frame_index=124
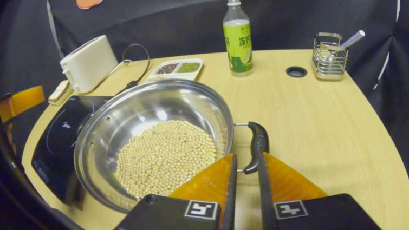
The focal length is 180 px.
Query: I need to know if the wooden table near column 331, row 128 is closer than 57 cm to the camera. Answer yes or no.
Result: yes
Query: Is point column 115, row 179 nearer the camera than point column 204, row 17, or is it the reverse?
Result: Should be point column 115, row 179.
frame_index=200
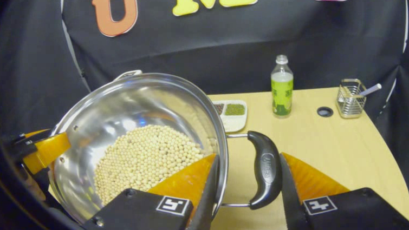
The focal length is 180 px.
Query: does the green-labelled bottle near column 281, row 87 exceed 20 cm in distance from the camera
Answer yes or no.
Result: yes
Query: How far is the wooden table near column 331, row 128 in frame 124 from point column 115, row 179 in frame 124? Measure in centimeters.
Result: Straight line: 37.9 cm.
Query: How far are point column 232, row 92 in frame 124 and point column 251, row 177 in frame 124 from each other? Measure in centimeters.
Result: The distance is about 22.5 cm.
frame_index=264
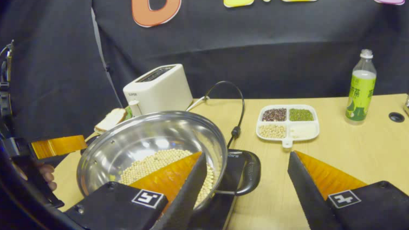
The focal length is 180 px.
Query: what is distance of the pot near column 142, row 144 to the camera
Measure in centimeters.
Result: Around 35.6 cm.
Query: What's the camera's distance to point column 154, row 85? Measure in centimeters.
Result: 44.2 cm.
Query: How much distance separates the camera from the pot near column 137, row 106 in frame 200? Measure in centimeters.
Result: It's roughly 25.9 cm from the lens.
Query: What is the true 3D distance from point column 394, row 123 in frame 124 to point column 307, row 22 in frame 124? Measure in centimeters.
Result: Just about 67.9 cm.
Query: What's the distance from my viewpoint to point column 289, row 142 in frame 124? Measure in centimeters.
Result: The camera is 24.9 cm from point column 289, row 142 in frame 124.
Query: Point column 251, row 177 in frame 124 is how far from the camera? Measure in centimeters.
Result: The depth is 22.5 cm.
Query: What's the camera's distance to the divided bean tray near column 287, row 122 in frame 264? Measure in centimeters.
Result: Somewhere near 40.7 cm.
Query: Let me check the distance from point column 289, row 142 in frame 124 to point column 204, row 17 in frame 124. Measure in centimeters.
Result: 60.0 cm or so.
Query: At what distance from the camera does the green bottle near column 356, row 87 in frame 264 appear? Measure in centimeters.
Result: 28.6 cm, roughly.
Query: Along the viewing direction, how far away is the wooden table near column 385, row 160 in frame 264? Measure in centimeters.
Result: I'd estimate 19.9 cm.
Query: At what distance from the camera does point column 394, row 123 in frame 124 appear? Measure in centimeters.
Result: I'd say 43.5 cm.
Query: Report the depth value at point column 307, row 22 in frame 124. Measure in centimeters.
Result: 48.1 cm or so.
